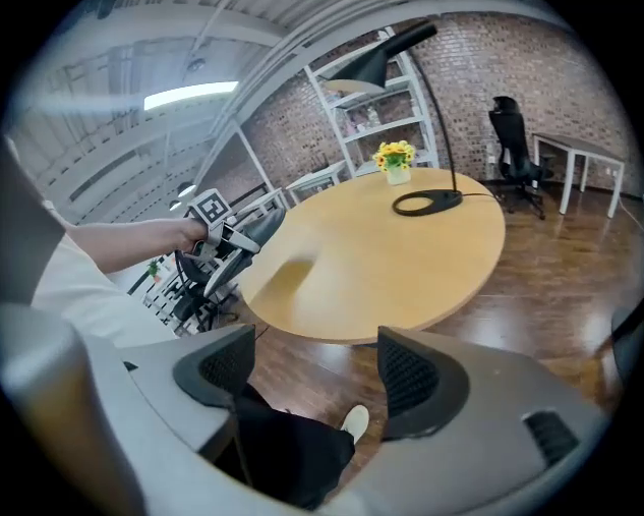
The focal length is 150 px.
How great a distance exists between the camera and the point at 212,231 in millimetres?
294

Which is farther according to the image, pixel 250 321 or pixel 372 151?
pixel 372 151

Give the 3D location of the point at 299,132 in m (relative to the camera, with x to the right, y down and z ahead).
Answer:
(-0.468, -2.613, 2.652)

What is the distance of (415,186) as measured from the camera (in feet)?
1.801

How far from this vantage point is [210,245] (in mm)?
312

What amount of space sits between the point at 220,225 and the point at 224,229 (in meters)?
0.019

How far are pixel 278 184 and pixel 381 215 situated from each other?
4121mm

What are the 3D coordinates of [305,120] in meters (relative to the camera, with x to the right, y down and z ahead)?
(-0.322, -2.716, 2.412)

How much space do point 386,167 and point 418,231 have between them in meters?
0.423

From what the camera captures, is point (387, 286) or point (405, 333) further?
point (387, 286)

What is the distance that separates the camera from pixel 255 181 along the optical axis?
405.9 centimetres

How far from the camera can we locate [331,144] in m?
2.545

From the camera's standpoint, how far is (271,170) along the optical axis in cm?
367.2

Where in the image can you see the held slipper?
[248, 232]

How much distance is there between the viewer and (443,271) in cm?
25.9

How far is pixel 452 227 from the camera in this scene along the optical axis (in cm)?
31.5

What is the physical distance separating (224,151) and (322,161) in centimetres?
342.7

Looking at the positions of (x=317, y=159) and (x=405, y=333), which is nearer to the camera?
(x=405, y=333)
